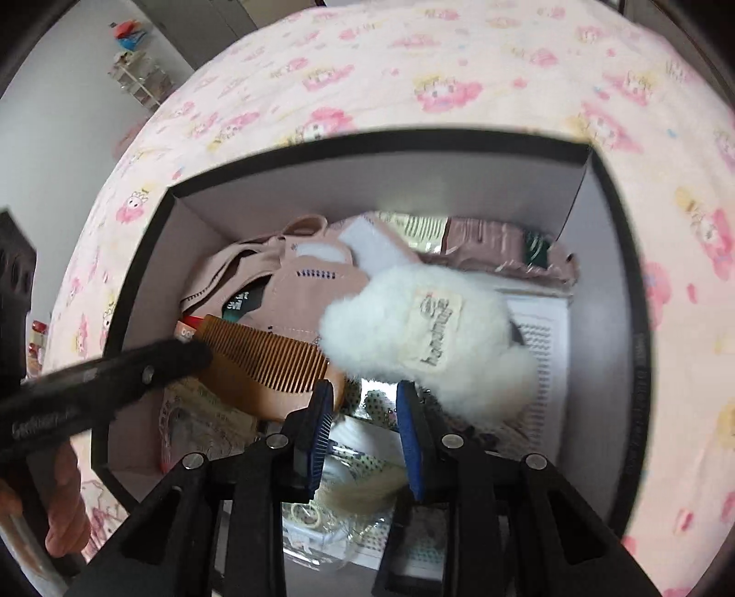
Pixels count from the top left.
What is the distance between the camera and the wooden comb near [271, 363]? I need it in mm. 156
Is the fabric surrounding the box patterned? Yes, it's patterned.
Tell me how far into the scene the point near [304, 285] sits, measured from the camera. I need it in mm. 163
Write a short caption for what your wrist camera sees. Gripper above a box of assorted items
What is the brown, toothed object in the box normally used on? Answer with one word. Hair
